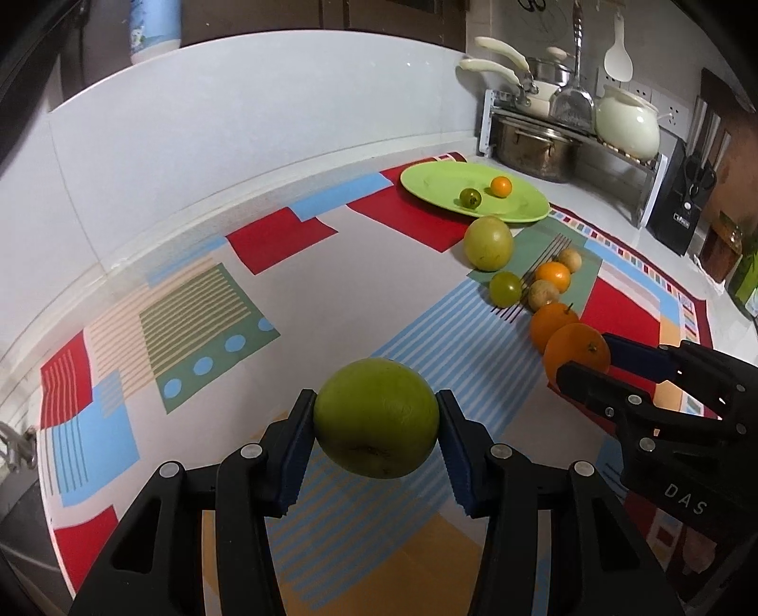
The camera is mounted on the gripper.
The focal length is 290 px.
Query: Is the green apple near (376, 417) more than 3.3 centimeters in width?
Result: Yep
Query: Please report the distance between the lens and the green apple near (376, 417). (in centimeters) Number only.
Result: 9.1
